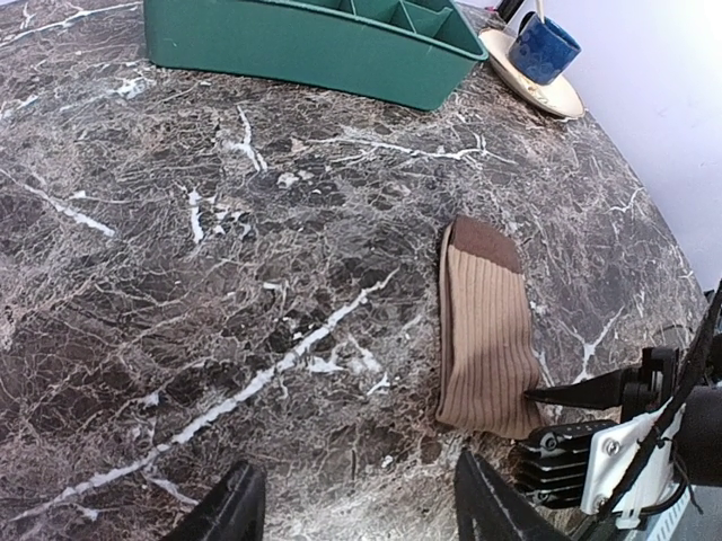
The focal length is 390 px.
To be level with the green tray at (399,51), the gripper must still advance 27.1 cm.
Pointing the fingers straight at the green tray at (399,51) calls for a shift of 3.6 cm to the right and 13.8 cm up.
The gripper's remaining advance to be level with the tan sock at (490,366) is 13.8 cm.
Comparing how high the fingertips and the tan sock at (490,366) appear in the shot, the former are lower.
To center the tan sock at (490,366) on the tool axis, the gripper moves 9.2 cm to the right and 7.4 cm down.
